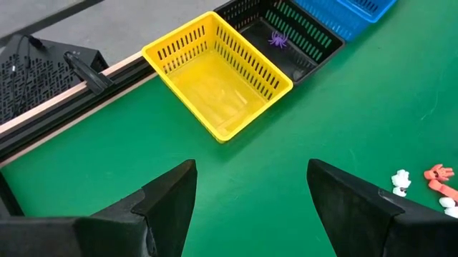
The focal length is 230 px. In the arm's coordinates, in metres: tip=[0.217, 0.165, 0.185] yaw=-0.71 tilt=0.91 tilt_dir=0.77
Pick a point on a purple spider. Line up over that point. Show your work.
Purple spider: pixel (277, 39)
Going straight down, the gripper lands at: (222, 229)
Error right in the picture ≈ 0.077 m
Error up in the picture ≈ 0.271 m
Picture right, in the arm's axes = (cos(yaw), sin(yaw)) = (cos(-0.71), sin(-0.71)) = (0.758, -0.652)
Picture up, in the arm's axes = (-sin(yaw), cos(yaw)) = (0.652, 0.758)
Move = error right * picture right + error up * picture up = 0.077 * (0.758, -0.652) + 0.271 * (0.652, 0.758) = (0.235, 0.155) m
Target = tip + move = (0.217, 0.165) + (0.235, 0.155) = (0.452, 0.320) m
Length of the move = sqrt(0.235^2 + 0.155^2) = 0.282 m
Already lined up (within 0.02 m)? 0.282 >= 0.02, so no
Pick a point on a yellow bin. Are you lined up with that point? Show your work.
Yellow bin: pixel (215, 78)
Going straight down, the gripper lands at: (222, 229)
Error right in the picture ≈ -0.017 m
Error up in the picture ≈ 0.190 m
Picture right, in the arm's axes = (cos(yaw), sin(yaw)) = (cos(-0.71), sin(-0.71)) = (0.758, -0.652)
Picture up, in the arm's axes = (-sin(yaw), cos(yaw)) = (0.652, 0.758)
Move = error right * picture right + error up * picture up = -0.017 * (0.758, -0.652) + 0.190 * (0.652, 0.758) = (0.111, 0.155) m
Target = tip + move = (0.217, 0.165) + (0.111, 0.155) = (0.328, 0.320) m
Length of the move = sqrt(0.111^2 + 0.155^2) = 0.191 m
Lined up (within 0.02 m)? 0.191 >= 0.02, so no
